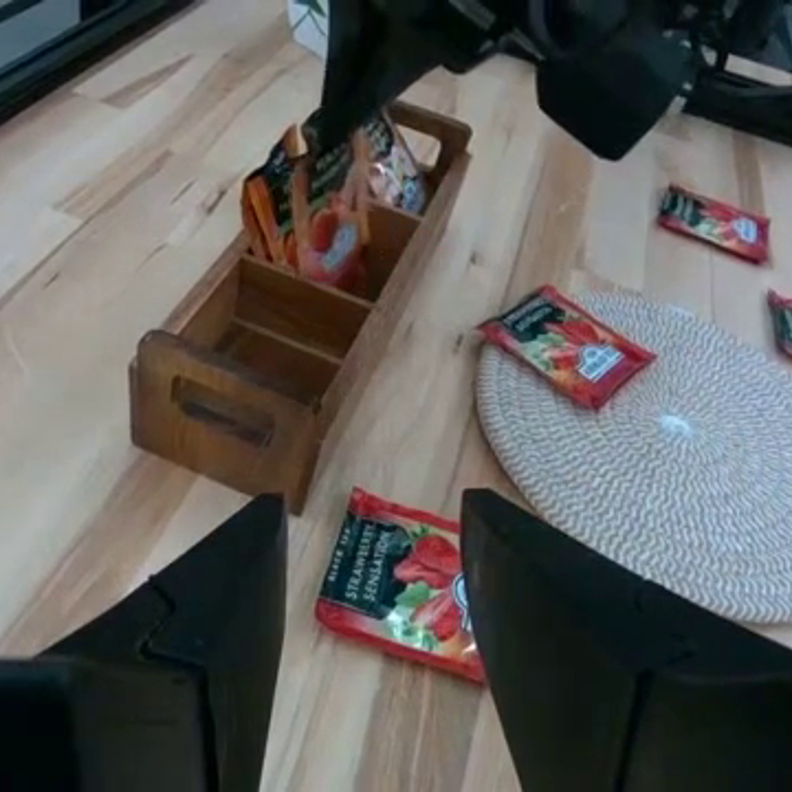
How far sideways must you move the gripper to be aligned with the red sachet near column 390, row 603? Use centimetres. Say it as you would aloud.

right two centimetres

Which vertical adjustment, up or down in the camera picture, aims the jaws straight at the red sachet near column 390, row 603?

down

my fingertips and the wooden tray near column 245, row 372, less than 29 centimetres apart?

yes

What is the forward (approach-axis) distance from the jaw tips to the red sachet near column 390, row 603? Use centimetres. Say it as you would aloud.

thirteen centimetres

